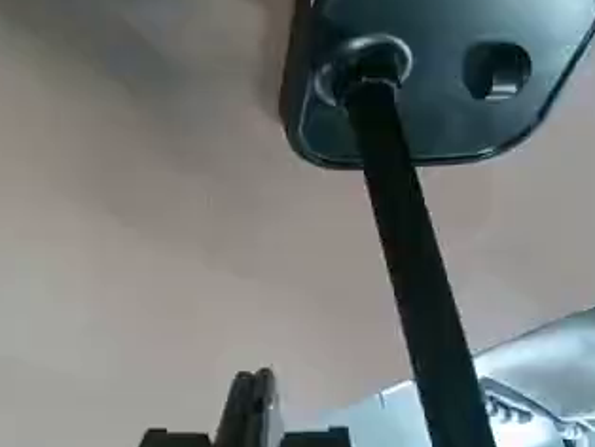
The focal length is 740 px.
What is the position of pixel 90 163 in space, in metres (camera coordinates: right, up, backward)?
(-0.090, 0.026, -0.319)

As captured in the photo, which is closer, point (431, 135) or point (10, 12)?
point (10, 12)

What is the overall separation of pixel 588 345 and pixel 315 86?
629 mm

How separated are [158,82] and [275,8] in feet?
0.181

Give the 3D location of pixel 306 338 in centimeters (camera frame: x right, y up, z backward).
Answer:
(0.6, -8.4, -53.7)

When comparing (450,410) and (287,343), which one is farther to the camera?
(287,343)

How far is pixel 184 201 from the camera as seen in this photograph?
0.358 metres

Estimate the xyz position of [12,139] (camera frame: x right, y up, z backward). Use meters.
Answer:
(-0.115, 0.034, -0.296)

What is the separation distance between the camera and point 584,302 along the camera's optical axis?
23.80 inches

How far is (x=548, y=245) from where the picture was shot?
495mm

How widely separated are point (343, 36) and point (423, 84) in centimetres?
4.7

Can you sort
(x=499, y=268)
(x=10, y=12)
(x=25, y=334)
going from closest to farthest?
(x=10, y=12), (x=25, y=334), (x=499, y=268)

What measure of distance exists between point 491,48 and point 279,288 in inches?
8.80

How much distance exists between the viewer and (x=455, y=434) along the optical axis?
0.198 meters

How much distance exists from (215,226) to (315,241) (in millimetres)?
65

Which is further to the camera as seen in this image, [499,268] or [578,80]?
[499,268]

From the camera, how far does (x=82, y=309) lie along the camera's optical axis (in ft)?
1.396

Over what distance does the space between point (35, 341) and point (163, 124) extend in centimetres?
20.8

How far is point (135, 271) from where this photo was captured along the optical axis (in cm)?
40.4

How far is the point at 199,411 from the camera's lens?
0.624 m

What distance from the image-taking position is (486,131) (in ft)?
1.088

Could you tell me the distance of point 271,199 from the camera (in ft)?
1.227

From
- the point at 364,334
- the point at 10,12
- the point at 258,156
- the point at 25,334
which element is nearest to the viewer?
the point at 10,12
